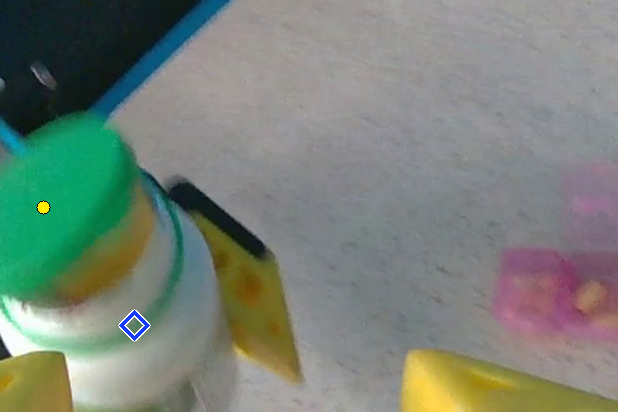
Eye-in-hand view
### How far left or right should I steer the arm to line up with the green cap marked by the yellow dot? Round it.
Left 0.03 m

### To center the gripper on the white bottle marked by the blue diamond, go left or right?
Left

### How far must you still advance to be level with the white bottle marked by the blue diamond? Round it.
0.03 m

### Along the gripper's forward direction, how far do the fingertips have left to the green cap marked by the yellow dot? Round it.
0.03 m

